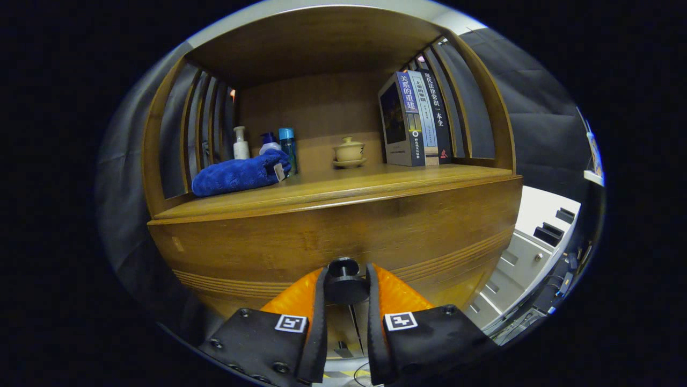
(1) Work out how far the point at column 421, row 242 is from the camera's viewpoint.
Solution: 18.0 centimeters.
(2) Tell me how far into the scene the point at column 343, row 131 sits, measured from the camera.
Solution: 49.7 centimeters.
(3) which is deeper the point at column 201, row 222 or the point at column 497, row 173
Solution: The point at column 497, row 173.
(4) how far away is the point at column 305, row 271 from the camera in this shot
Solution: 16.6 centimeters.
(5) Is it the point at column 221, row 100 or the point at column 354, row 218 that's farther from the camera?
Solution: The point at column 221, row 100.
